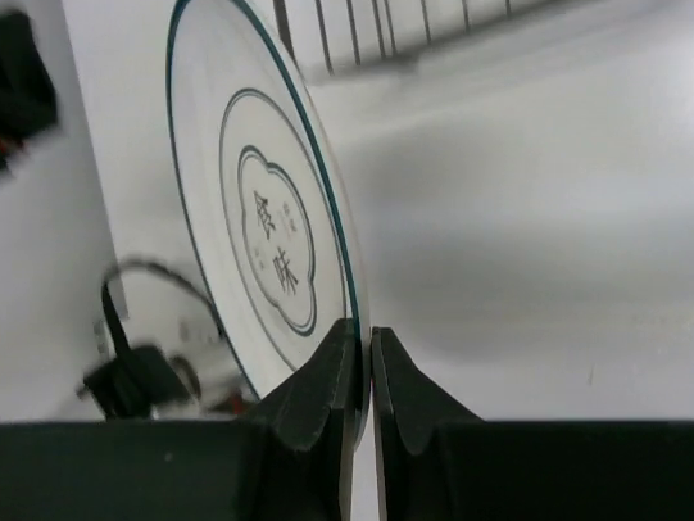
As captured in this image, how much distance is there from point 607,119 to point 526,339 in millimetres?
162

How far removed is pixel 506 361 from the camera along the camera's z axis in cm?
38.3

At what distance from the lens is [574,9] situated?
31.6cm

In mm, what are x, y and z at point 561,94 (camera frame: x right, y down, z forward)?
(140, -109, 323)

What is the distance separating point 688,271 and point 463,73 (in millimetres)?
203

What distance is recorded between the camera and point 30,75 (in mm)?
279

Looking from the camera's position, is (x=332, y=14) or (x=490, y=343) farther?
(x=332, y=14)

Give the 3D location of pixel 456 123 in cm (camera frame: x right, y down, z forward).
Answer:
(8.3, -10.3, 38.0)

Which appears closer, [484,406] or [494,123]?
[494,123]

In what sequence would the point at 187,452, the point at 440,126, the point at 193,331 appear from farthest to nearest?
the point at 193,331 → the point at 440,126 → the point at 187,452

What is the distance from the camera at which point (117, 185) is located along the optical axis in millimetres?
704

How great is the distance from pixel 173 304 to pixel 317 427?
633 mm

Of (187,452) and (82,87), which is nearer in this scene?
(187,452)

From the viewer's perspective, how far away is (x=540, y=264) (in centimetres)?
35.4

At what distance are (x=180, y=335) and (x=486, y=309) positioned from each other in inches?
17.17

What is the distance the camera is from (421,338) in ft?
1.41

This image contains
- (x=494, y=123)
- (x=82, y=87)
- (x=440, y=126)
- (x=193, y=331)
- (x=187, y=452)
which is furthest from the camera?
(x=82, y=87)

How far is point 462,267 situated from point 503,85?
0.452ft

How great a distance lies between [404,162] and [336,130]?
0.08 meters

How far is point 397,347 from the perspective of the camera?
124 mm

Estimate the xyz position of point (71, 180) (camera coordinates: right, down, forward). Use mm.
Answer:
(-428, -124, 800)

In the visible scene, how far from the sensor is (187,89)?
0.731ft

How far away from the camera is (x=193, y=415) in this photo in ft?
1.63
